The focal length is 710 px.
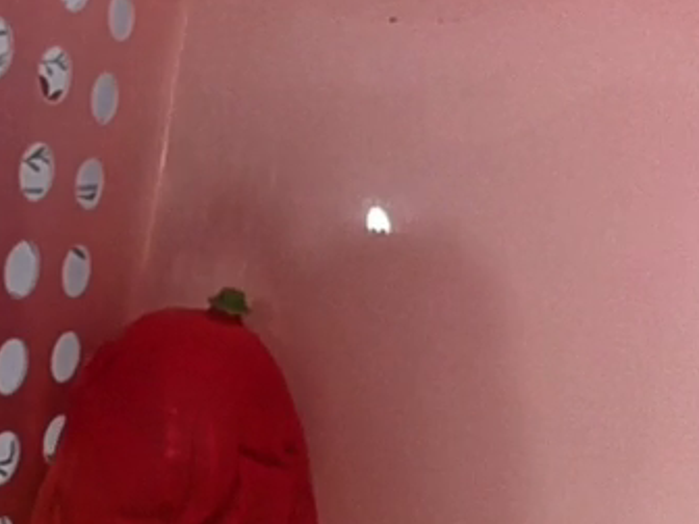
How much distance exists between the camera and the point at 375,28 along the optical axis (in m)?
0.126

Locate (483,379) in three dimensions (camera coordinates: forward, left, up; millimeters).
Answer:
(124, -24, -21)

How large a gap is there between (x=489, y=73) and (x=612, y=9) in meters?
0.027

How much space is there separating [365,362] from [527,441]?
3.3cm

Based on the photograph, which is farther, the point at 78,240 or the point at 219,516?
the point at 78,240

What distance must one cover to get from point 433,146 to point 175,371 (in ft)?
0.200

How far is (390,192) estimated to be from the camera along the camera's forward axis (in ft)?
0.413

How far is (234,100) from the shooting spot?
12.9 cm

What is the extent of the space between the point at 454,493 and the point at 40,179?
3.51 inches

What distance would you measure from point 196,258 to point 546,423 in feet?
0.232

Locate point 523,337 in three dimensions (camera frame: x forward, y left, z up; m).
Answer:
(0.123, -0.031, -0.013)

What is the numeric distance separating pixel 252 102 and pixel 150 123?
0.020 meters

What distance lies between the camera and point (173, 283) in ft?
0.427

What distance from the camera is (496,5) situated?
12.3 centimetres

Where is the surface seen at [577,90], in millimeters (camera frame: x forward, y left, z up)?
(122, -42, 30)

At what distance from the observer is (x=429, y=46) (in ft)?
0.410

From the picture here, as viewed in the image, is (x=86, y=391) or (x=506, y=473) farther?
(x=506, y=473)

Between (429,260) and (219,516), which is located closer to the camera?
(219,516)

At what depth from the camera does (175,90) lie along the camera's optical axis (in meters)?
0.130

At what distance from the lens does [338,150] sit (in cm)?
12.7

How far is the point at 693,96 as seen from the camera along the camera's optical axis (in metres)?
0.120
